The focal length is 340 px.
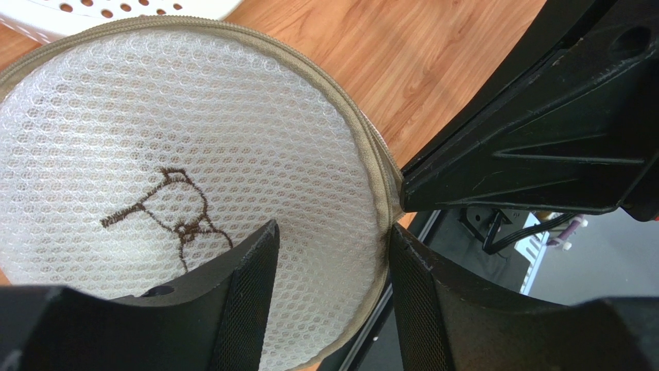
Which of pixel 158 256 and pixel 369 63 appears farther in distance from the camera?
pixel 369 63

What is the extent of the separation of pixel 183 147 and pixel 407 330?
100 mm

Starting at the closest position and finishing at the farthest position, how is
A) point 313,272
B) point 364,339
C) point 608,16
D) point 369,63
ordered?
point 608,16, point 313,272, point 364,339, point 369,63

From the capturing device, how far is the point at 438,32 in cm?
34.7

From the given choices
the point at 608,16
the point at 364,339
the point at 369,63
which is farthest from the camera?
the point at 369,63

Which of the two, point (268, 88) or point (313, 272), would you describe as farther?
point (313, 272)

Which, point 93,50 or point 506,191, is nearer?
point 93,50

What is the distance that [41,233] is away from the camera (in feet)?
0.40

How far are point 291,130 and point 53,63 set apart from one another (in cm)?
7.8

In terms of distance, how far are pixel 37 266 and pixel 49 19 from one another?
95 mm

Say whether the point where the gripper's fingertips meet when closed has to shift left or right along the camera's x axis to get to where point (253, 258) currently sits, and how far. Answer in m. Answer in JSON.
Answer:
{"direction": "left", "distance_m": 0.024}

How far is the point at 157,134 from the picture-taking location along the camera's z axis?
0.391 ft

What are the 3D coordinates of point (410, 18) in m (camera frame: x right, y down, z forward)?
(0.076, -0.170, 0.332)

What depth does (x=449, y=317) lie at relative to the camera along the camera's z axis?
0.223ft

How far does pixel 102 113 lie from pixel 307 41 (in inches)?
7.83

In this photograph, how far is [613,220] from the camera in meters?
0.43

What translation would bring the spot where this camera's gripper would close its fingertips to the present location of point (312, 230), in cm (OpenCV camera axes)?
(-0.8, -0.2, -1.0)

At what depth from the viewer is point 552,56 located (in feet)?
0.34

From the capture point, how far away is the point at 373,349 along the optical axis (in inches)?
10.23

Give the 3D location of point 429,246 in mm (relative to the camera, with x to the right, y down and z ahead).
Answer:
(85, 51, 298)

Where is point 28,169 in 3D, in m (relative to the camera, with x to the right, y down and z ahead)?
(-0.105, -0.007, 0.114)

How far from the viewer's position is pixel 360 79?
0.968 feet

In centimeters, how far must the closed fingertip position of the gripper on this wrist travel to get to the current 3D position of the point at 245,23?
19.3

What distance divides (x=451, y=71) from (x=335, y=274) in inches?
11.20

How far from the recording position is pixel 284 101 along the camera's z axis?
12.0cm

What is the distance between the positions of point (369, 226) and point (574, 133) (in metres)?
0.08

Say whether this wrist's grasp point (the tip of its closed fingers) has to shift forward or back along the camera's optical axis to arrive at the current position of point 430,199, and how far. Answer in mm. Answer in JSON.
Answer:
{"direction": "back", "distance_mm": 23}
